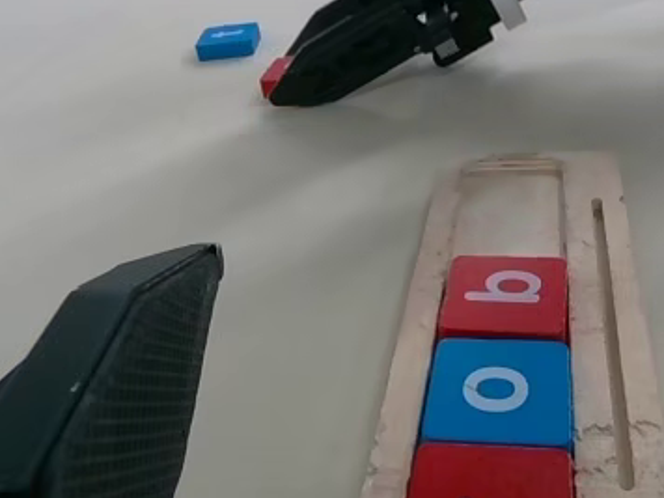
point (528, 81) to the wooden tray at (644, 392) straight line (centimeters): 17.7
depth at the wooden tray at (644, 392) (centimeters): 14.6
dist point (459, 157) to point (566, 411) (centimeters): 13.0
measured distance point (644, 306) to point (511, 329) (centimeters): 3.9
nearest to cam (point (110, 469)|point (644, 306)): point (110, 469)
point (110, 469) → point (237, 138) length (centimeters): 23.8
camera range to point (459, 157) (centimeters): 25.4
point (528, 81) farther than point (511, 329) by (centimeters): 12.8
